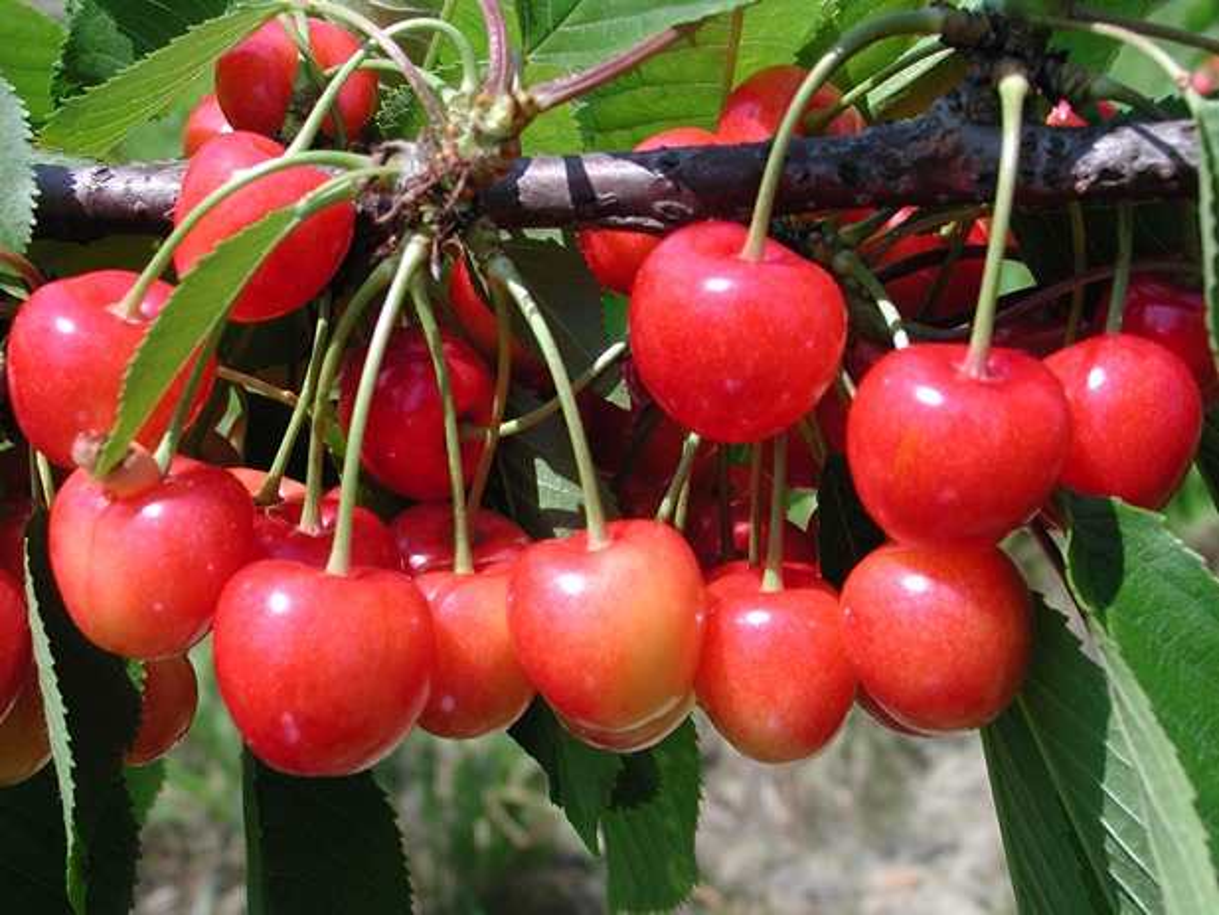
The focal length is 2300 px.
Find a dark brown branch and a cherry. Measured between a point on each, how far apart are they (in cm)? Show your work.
Dark brown branch: at (724, 180), depth: about 28.3 cm
Cherry: at (611, 629), depth: about 25.8 cm
Difference across the image: about 5.5 cm
Depth difference = 28.3 - 25.8 = 2.5 cm
Straight-line distance = sqrt(difference across the image^2 + depth difference^2) = sqrt(5.5^2 + 2.5^2) = 6.0 cm
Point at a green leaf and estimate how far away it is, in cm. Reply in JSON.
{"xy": [190, 323], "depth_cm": 25.1}
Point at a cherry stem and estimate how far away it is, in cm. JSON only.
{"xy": [366, 396], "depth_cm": 26.6}
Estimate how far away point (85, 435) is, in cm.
26.1
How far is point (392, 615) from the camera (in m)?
0.258
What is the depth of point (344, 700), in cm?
25.5
